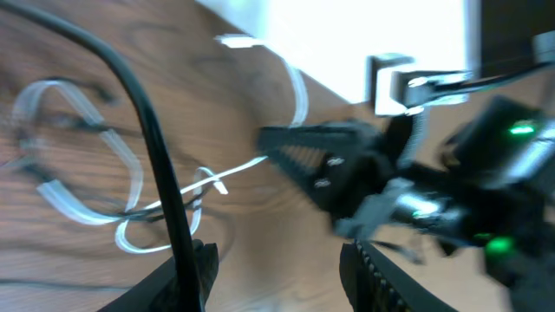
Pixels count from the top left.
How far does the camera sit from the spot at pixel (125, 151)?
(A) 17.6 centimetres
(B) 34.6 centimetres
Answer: B
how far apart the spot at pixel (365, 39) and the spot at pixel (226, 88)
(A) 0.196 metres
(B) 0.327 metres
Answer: B
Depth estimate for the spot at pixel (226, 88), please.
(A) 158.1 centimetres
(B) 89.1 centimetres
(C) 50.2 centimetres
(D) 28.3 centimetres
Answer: C
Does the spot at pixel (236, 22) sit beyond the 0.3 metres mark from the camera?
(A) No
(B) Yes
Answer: B
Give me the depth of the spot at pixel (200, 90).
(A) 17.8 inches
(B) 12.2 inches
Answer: A
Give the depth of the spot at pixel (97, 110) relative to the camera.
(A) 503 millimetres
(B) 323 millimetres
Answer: B
